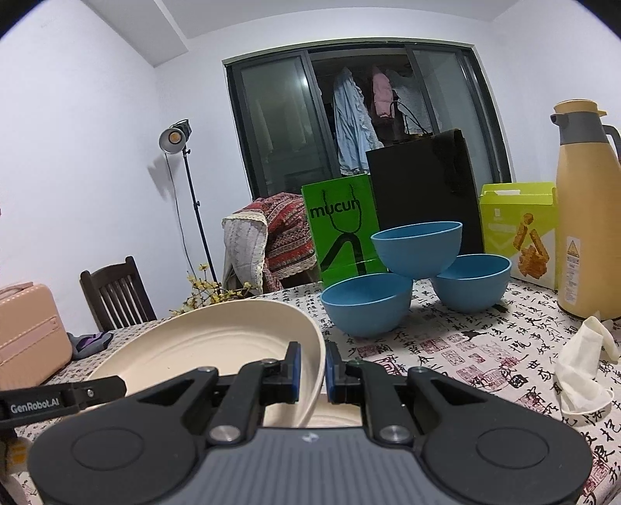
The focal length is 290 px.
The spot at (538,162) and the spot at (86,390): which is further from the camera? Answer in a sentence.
Comparing the spot at (538,162) with the spot at (86,390), the object at greater depth is the spot at (538,162).
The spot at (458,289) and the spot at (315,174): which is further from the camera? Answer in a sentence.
Comparing the spot at (458,289) with the spot at (315,174), the object at greater depth is the spot at (315,174).
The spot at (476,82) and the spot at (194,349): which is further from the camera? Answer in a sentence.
Comparing the spot at (476,82) with the spot at (194,349), the object at greater depth is the spot at (476,82).
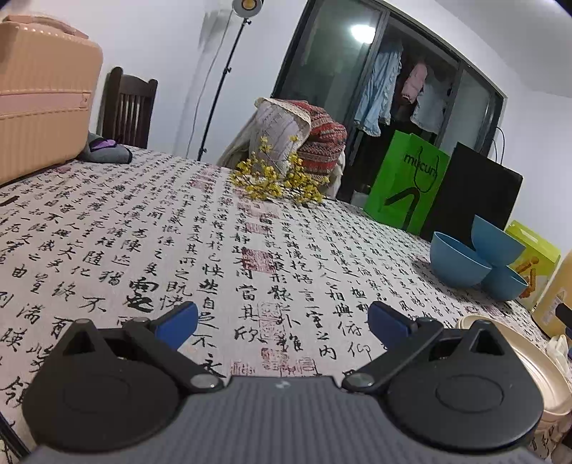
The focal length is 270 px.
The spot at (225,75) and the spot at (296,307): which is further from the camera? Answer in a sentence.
Comparing the spot at (225,75) with the spot at (296,307), the object at greater depth is the spot at (225,75).
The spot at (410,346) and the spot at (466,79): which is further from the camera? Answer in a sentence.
Comparing the spot at (410,346) with the spot at (466,79), the object at greater depth is the spot at (466,79).
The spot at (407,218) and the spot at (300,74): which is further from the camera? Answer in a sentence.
Comparing the spot at (407,218) with the spot at (300,74), the object at greater depth is the spot at (300,74).
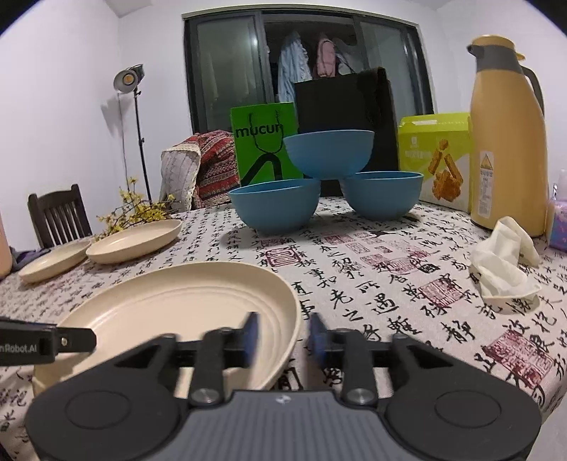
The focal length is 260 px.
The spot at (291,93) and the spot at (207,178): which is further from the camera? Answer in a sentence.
Comparing the spot at (291,93) with the spot at (207,178), the object at greater depth is the spot at (291,93).
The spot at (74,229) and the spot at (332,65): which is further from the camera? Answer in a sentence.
Comparing the spot at (74,229) with the spot at (332,65), the object at greater depth is the spot at (332,65).
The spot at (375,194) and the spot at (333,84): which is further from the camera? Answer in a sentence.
Comparing the spot at (375,194) with the spot at (333,84), the object at greater depth is the spot at (333,84).
